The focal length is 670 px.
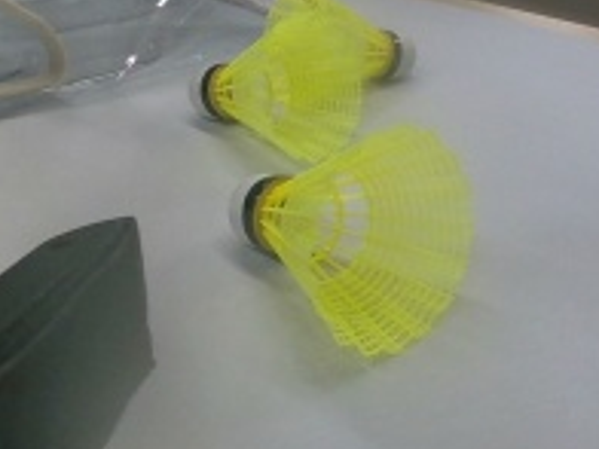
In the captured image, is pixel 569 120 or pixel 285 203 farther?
pixel 569 120

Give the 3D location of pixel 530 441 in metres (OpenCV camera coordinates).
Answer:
(0.059, 0.055, 0.165)

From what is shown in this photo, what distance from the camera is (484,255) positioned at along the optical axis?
0.760 feet

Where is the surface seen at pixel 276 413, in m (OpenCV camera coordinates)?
(-0.005, 0.049, 0.178)

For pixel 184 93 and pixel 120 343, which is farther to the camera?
pixel 184 93

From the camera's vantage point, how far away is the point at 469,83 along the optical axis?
14.28 inches

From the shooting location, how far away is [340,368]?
190 mm

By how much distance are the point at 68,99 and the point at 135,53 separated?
0.228 ft

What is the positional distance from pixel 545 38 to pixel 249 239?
0.296m

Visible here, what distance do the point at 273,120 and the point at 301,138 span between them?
0.017 meters

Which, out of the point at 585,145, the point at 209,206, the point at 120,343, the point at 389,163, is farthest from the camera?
the point at 585,145

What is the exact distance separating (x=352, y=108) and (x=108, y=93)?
0.444ft

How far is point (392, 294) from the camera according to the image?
0.209 meters

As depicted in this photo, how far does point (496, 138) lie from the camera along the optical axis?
30.7 centimetres

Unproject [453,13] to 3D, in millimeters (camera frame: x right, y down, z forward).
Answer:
(115, -157, 477)

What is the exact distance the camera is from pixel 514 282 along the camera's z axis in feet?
0.715

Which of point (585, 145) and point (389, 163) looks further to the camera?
point (585, 145)

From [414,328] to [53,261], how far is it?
5.43 inches

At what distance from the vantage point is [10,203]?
27.3 centimetres

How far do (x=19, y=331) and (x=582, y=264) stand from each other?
0.202 metres

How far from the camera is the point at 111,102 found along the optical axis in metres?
0.354

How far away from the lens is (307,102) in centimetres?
31.9

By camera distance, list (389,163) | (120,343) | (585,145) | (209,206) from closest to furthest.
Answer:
(120,343) < (389,163) < (209,206) < (585,145)
